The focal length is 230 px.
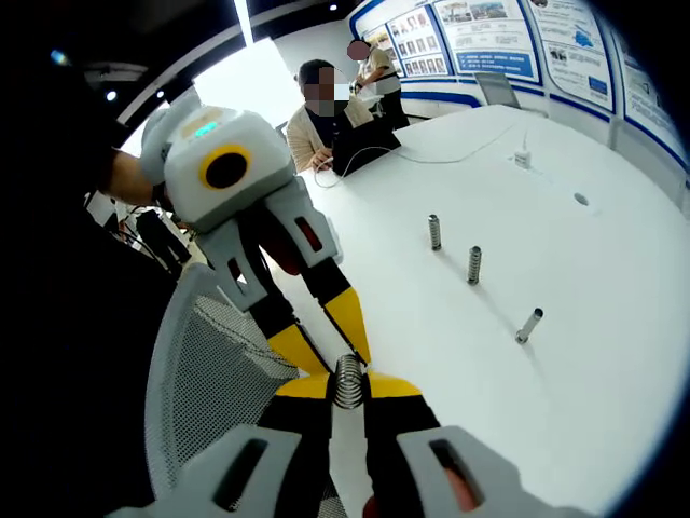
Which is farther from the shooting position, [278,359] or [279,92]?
[279,92]

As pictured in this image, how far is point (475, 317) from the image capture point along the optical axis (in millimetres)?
228

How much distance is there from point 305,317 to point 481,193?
37.7 cm

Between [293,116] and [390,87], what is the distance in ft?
5.291

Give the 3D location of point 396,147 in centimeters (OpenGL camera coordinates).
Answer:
(14.3, 36.8, -61.5)

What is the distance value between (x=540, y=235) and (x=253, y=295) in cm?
37.9

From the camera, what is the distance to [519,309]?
210 millimetres

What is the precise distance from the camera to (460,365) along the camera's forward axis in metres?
0.201

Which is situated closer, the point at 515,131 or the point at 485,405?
the point at 485,405

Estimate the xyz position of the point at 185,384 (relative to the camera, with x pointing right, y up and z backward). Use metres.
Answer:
(-0.186, -0.133, -0.182)

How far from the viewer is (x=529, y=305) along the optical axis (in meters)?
0.205

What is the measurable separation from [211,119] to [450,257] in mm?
308

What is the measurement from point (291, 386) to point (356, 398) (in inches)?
1.36

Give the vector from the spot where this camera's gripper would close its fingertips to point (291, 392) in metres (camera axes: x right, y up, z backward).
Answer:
(-0.027, 0.012, 0.046)

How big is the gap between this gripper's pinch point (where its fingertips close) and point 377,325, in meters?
0.148

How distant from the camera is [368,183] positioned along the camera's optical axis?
514 millimetres

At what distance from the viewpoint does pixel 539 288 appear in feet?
0.692

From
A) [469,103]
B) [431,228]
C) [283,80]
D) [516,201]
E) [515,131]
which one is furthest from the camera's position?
[283,80]

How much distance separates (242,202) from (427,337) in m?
0.225

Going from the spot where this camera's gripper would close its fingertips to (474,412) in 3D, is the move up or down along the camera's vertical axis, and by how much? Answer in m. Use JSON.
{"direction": "down", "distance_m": 0.080}

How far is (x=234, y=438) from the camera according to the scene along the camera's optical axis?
1.77 inches

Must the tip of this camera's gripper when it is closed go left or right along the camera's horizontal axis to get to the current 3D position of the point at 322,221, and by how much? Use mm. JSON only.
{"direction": "left", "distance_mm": 20}

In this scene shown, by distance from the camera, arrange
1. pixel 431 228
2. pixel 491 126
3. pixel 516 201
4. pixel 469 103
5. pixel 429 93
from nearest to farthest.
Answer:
pixel 431 228 < pixel 516 201 < pixel 491 126 < pixel 469 103 < pixel 429 93

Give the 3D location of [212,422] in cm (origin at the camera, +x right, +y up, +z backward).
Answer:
(-15.5, -17.6, -17.7)

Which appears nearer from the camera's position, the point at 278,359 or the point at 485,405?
the point at 485,405

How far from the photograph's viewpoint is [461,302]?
0.811 feet

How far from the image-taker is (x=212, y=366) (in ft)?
0.734
